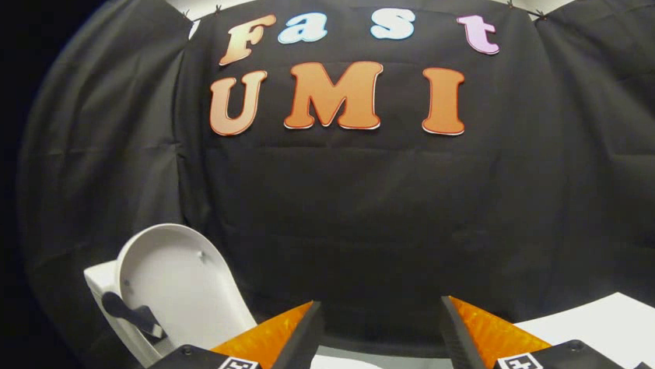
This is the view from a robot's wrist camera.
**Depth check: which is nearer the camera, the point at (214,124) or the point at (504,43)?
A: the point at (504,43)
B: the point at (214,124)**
A: the point at (504,43)

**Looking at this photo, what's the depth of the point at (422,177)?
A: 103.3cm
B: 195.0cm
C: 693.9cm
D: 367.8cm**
A: 103.3cm

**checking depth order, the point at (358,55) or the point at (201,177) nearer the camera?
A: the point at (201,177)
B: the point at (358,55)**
B: the point at (358,55)

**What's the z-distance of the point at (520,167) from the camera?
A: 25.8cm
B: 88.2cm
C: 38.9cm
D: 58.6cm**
B: 88.2cm

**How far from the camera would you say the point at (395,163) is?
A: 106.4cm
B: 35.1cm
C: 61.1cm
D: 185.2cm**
A: 106.4cm

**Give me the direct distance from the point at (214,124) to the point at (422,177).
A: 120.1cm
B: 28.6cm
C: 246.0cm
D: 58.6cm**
A: 120.1cm

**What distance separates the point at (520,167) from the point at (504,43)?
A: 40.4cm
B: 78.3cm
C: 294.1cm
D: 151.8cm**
B: 78.3cm

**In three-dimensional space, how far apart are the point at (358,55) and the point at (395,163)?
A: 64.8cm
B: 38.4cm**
A: 64.8cm

